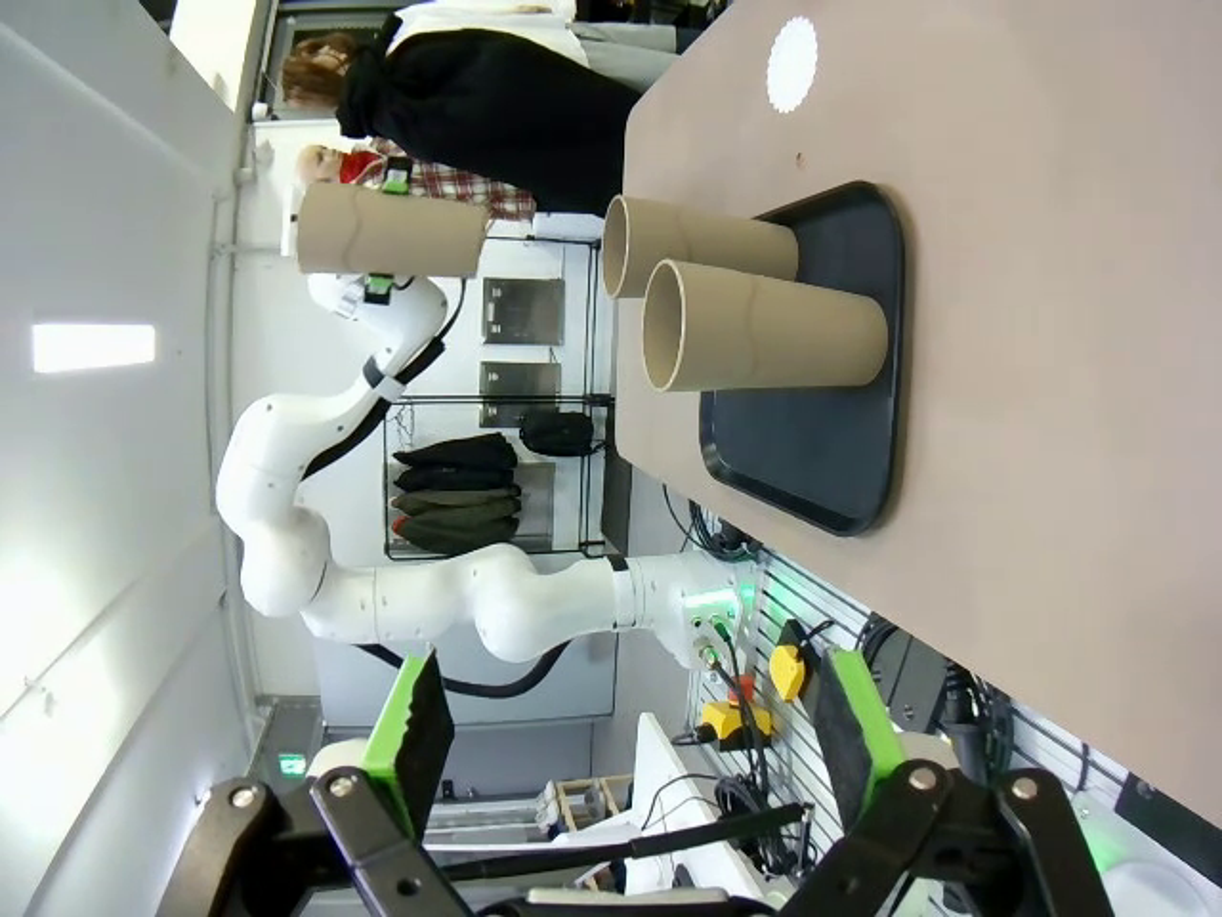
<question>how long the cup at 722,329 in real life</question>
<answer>17.2 cm</answer>
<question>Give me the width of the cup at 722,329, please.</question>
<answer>7.2 cm</answer>
